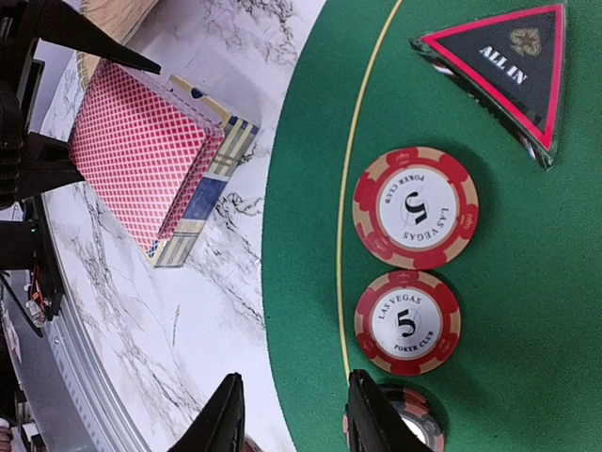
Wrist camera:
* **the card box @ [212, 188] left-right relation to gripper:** left
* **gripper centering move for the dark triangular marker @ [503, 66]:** right: 71 millimeters, then up: 98 millimeters
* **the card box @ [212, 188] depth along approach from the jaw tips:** 85 millimeters
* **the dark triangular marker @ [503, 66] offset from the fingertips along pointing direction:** 38 millimeters
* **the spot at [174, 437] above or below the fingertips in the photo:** below
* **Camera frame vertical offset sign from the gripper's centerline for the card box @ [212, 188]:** up
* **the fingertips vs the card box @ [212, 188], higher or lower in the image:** lower
